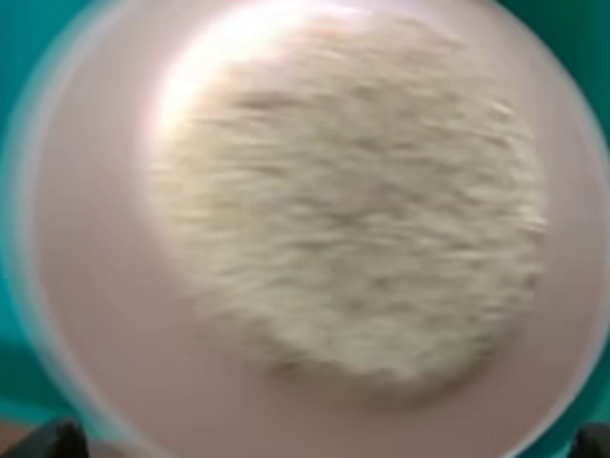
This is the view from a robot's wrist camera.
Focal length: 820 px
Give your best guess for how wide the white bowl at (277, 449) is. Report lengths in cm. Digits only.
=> 12.6
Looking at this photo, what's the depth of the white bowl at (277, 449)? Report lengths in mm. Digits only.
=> 190
